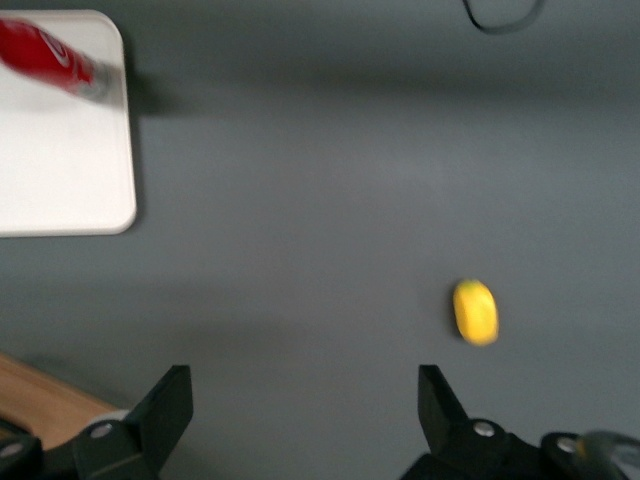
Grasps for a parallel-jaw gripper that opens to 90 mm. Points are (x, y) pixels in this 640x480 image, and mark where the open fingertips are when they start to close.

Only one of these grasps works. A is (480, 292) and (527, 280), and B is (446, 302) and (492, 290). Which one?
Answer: B

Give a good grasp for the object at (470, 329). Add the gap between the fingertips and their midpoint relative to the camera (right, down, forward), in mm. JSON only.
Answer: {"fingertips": [[453, 335], [491, 287]], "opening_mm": 83, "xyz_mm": [199, 96, 518]}

